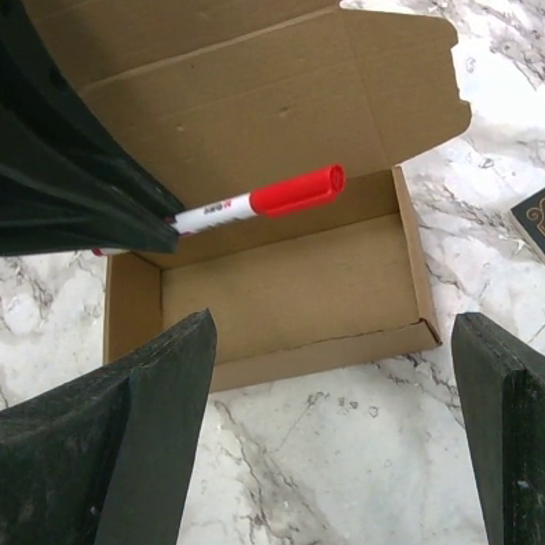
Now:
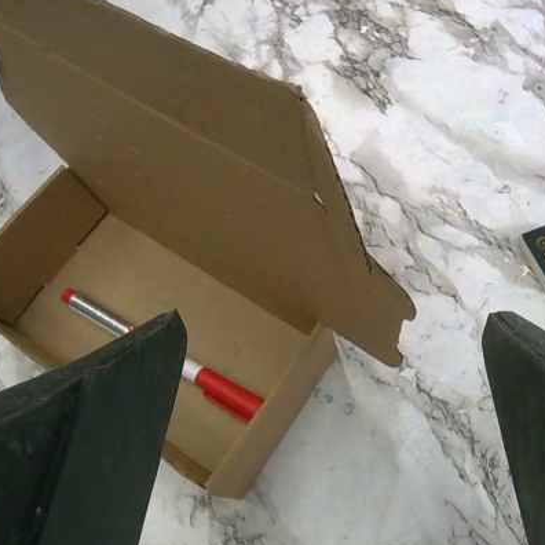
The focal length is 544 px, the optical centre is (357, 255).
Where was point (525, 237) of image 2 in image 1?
[514, 211]
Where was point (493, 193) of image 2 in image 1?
[477, 169]
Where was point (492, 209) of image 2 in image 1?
[478, 187]
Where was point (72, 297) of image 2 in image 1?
hidden
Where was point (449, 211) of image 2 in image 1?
[436, 197]
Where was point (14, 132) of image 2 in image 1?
hidden
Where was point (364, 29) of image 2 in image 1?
hidden
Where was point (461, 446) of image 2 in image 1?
hidden
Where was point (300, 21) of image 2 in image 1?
hidden
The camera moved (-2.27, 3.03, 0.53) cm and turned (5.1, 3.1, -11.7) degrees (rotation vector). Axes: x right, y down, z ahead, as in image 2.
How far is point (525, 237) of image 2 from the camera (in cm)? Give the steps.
In image 1: (514, 211)
Lens distortion: small
Corrected for the turn = (514, 211) rotated by (-5.1, -3.1, 11.7) degrees = (483, 289)
Disparity in y = 289 − 237 = 52 px
Pixels from centre = 289 − 255 = 34 px
Depth = (focal length × move down − pixels from centre × move ahead) / disparity = (544 × 3.03 − 34 × 0.53) / 52 = (1648.32 − 18.02) / 52 = 1630.3 / 52 = 31.4 cm
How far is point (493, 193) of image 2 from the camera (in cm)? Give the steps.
In image 1: (477, 169)
Lens distortion: small
Corrected for the turn = (477, 169) rotated by (-5.1, -3.1, 11.7) degrees = (456, 241)
Disparity in y = 241 − 193 = 48 px
Pixels from centre = 241 − 255 = -14 px
Depth = (focal length × move down − pixels from centre × move ahead) / disparity = (544 × 3.03 − (-14) × 0.53) / 48 = (1648.32 − (-7.42)) / 48 = 1655.74 / 48 = 34.5 cm
